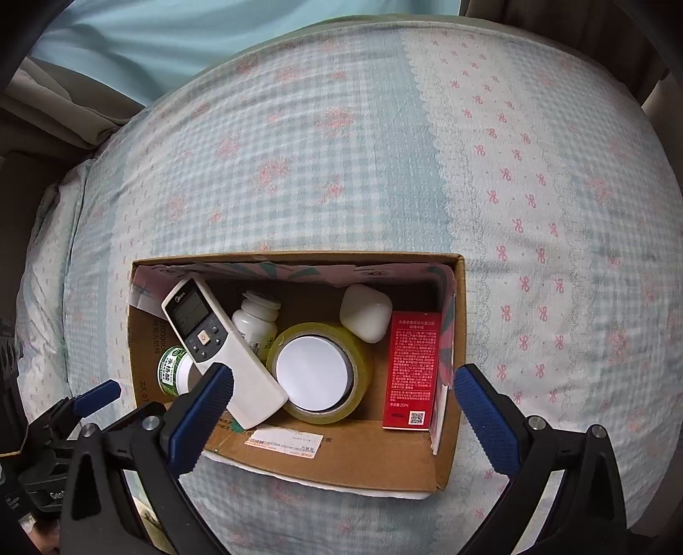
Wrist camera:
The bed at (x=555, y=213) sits 0.208 m from the camera.
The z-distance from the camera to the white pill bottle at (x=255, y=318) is 0.242 m.
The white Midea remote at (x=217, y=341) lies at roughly 0.219 m from the camera.
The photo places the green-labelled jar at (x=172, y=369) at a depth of 0.228 m.
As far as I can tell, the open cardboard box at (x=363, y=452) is 0.185 m from the camera.
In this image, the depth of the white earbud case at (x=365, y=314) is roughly 0.212 m.
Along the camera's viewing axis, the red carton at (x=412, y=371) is 0.201 m out.
